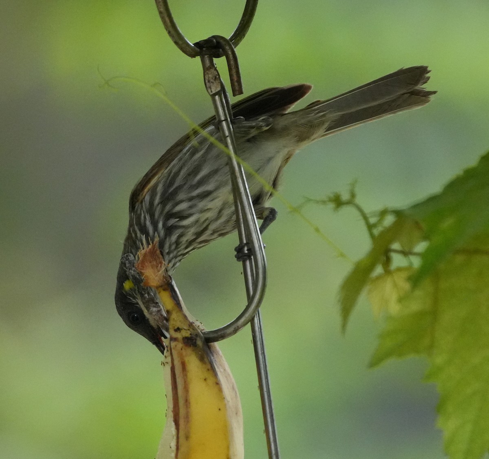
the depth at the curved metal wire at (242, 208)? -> 38.5 centimetres
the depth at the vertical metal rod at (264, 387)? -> 37.5 centimetres
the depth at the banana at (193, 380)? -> 36.1 centimetres
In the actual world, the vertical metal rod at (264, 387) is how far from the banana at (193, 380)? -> 3.3 centimetres
